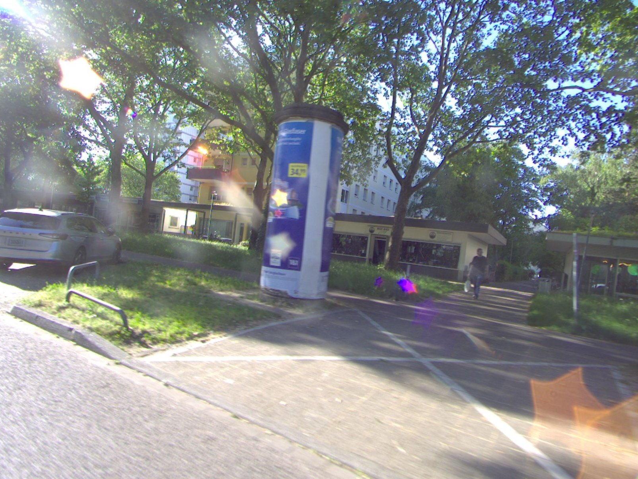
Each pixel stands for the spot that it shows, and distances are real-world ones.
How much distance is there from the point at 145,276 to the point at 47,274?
2305 mm

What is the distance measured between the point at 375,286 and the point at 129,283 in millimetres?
6507

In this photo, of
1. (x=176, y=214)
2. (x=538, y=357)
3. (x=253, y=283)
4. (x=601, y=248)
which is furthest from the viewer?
(x=176, y=214)

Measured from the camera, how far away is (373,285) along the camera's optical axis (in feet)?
38.6

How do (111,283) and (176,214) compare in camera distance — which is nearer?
(111,283)

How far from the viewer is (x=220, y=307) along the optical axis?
279 inches

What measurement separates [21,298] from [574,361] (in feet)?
30.6

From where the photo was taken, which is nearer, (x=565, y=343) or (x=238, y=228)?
(x=565, y=343)

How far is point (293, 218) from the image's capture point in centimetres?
805

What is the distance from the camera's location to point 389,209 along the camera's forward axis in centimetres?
5615

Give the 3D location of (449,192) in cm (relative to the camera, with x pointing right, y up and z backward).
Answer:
(1280, 436, -3827)

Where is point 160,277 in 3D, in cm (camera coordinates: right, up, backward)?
(-421, -96, -1049)

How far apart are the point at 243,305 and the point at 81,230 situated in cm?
539

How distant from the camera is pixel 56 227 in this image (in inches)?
360

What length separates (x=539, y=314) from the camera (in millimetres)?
9881

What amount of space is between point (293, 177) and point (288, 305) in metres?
2.50

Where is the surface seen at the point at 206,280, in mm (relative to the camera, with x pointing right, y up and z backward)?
(-2920, -1042, -10293)

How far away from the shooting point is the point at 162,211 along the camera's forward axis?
4155cm

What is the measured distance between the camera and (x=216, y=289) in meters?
9.03

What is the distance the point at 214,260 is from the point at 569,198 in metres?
42.3

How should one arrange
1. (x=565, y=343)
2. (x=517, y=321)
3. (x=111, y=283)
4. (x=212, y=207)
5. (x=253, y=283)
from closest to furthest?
1. (x=565, y=343)
2. (x=111, y=283)
3. (x=517, y=321)
4. (x=253, y=283)
5. (x=212, y=207)

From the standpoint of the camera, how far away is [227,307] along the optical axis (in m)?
7.16

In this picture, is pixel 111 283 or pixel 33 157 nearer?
pixel 111 283
